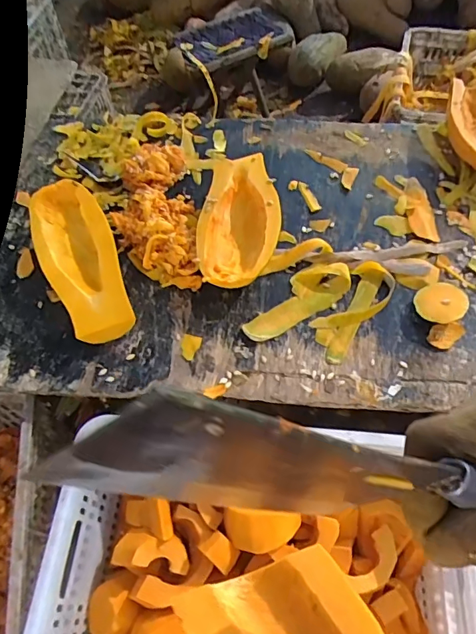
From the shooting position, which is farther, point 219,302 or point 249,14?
point 249,14

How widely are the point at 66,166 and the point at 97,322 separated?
15.91 inches

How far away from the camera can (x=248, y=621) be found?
37.5 centimetres

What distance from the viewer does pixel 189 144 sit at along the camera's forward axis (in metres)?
0.937

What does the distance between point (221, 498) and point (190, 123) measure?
0.722m

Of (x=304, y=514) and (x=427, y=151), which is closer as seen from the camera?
(x=304, y=514)

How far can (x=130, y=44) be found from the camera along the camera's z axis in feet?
5.513

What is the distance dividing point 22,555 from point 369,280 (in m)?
0.627

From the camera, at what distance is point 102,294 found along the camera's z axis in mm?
706

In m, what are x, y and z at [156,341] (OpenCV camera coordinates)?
(-0.122, 0.036, 0.714)

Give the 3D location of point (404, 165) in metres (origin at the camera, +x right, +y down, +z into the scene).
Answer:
(0.318, -0.289, 0.908)

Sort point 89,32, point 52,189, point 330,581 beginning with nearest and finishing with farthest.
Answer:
1. point 330,581
2. point 52,189
3. point 89,32

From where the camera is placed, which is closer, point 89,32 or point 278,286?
point 278,286

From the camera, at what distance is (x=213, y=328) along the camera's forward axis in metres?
0.721

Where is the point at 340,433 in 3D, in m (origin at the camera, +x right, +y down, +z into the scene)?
(0.140, 0.158, 0.646)

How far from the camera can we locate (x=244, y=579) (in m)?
0.402

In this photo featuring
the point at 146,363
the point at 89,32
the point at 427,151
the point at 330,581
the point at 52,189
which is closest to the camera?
the point at 330,581

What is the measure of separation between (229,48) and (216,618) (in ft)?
4.362

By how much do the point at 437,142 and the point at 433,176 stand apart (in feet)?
0.413

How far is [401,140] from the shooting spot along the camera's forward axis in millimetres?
954

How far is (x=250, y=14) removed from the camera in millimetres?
1354

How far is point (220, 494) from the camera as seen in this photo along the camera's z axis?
27.66 inches

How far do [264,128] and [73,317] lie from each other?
0.564 m
